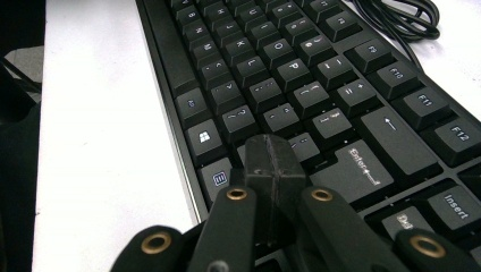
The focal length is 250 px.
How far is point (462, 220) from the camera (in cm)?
8.6
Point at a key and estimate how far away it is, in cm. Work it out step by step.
Position in the image: (284, 68)
Edges: (278, 82), (307, 68)
Apparent size = √((307 − 278)² + (82 − 68)²) = 32 px
True size ≈ 1.7 cm
Distance = focal length × true size ÷ apparent size = 250 × 1.7 ÷ 32 = 13.3 cm
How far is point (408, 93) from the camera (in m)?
0.12
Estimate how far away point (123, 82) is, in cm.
18.1
